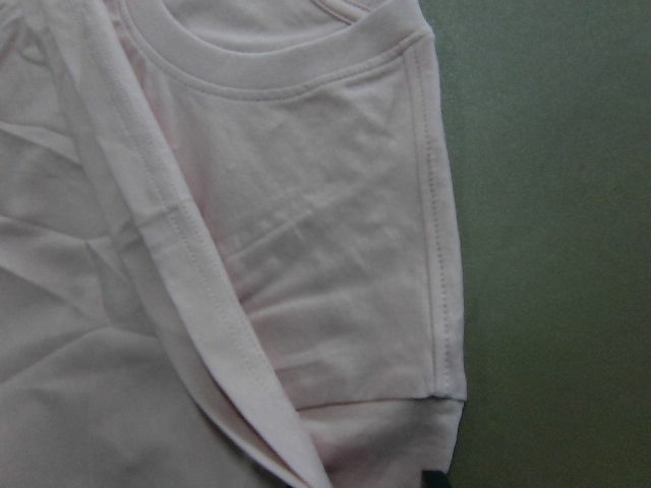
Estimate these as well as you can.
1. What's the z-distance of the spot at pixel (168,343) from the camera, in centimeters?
17.5 cm
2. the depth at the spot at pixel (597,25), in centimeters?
17.0 cm
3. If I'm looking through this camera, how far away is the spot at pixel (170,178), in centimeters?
18.8 cm
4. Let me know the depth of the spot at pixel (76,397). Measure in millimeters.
178 mm
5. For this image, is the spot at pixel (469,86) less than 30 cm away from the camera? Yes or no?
Yes
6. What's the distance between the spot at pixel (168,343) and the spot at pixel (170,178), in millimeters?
64 mm
